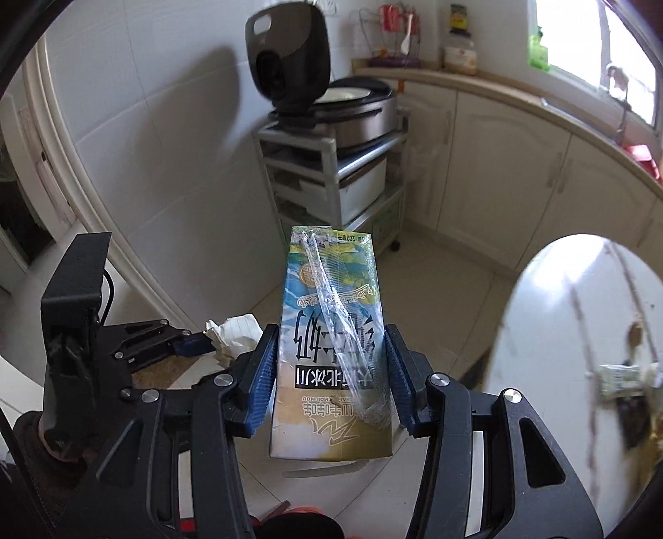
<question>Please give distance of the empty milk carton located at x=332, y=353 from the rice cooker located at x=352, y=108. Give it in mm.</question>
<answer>Approximately 570 mm.</answer>
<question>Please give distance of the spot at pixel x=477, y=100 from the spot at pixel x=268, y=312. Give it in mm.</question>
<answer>Approximately 1102 mm.</answer>
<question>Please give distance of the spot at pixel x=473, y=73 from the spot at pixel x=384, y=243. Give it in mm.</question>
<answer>Approximately 927 mm.</answer>
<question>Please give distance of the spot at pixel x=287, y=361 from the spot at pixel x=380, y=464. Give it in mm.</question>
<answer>Approximately 781 mm.</answer>
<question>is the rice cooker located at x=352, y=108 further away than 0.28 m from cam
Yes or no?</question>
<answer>yes</answer>
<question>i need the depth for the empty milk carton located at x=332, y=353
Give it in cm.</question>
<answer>10.2 cm from the camera.</answer>
